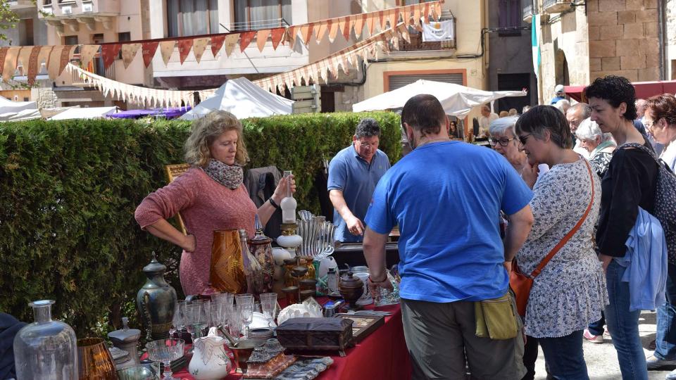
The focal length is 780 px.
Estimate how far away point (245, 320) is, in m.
3.29
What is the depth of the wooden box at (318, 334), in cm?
304.1
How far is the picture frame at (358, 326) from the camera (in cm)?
343.4
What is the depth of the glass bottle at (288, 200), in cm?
430.5
